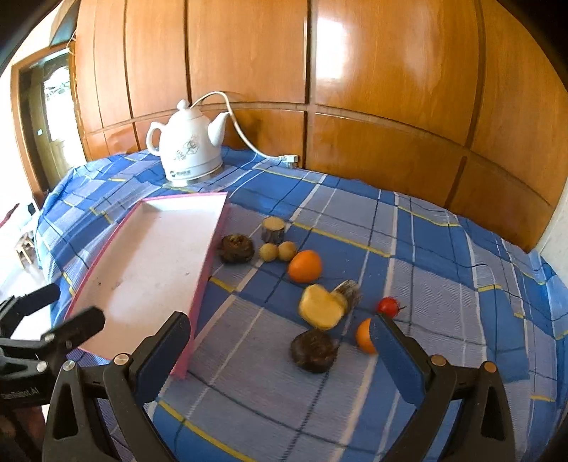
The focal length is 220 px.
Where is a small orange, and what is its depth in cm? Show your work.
Position in the image: (304, 268)
Opposite edges: (288, 266), (322, 266)
Apparent span = 322 - 288 = 34 px
Real span ≈ 3.9 cm
Distance = focal length * real span / apparent span = 220 * 3.9 / 34 = 25.2 cm
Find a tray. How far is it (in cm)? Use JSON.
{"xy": [151, 272], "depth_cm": 26.4}
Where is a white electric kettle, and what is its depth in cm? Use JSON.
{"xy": [190, 140], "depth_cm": 39.5}
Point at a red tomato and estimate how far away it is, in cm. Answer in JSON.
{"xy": [389, 307], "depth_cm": 21.7}
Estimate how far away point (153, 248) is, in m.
0.30
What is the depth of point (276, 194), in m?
0.41
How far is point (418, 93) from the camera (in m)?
0.29
